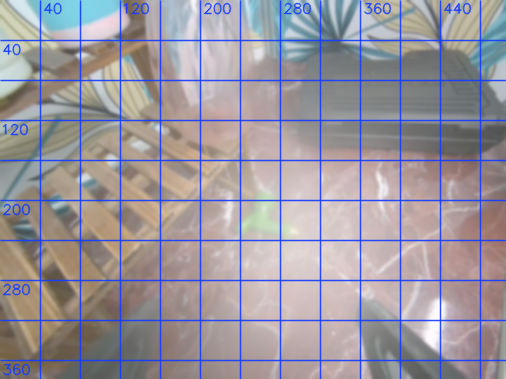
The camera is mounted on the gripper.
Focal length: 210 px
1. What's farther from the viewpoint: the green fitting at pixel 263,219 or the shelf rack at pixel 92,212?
green fitting
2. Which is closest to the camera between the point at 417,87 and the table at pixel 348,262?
table at pixel 348,262
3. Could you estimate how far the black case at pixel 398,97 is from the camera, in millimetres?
421
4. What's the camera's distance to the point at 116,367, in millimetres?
71
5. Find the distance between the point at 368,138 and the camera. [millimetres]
431
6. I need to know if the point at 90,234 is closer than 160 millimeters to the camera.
no
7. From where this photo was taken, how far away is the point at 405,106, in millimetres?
404
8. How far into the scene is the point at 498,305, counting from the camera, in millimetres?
270
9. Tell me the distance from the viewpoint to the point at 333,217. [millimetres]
376
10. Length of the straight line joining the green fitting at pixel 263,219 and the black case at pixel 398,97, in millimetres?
359
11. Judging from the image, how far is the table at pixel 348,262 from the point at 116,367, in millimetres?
327
